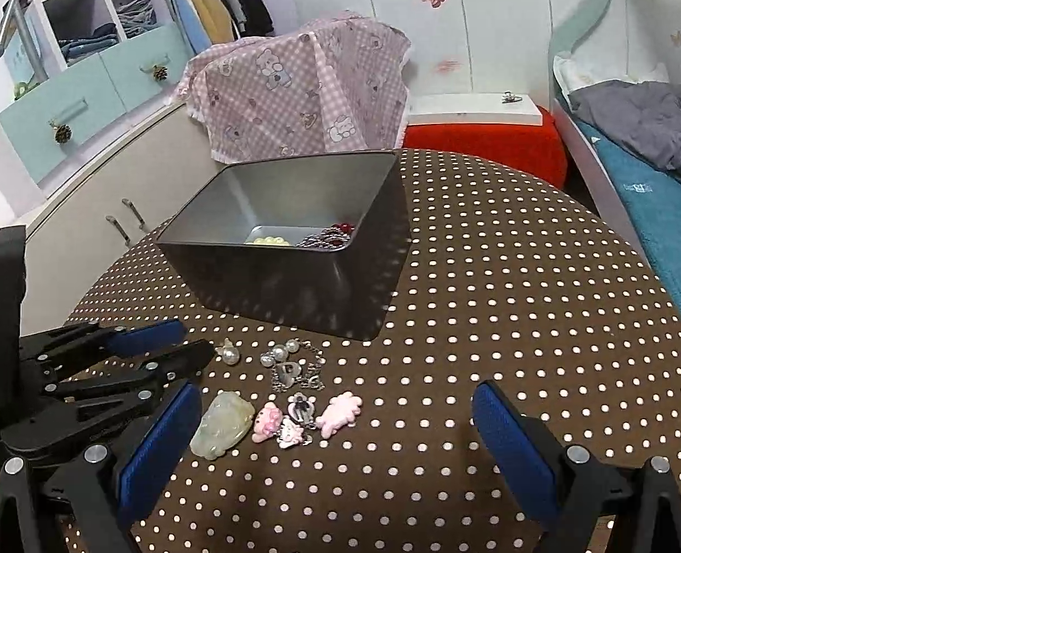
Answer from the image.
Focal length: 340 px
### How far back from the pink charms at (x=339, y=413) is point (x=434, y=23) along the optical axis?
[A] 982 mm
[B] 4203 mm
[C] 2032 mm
[A]

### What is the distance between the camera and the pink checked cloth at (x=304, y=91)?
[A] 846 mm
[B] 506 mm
[A]

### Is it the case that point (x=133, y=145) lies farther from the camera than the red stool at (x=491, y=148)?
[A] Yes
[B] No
[B]

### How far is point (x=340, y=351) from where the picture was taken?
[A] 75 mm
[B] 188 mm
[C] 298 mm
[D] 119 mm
[B]

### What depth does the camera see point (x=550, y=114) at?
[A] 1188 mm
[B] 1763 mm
[A]

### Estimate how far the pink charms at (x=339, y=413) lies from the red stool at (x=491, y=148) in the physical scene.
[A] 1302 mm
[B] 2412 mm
[A]

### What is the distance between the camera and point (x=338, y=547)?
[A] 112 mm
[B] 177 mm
[A]

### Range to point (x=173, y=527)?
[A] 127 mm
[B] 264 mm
[A]

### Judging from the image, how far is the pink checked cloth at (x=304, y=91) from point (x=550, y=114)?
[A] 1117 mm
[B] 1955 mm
[A]

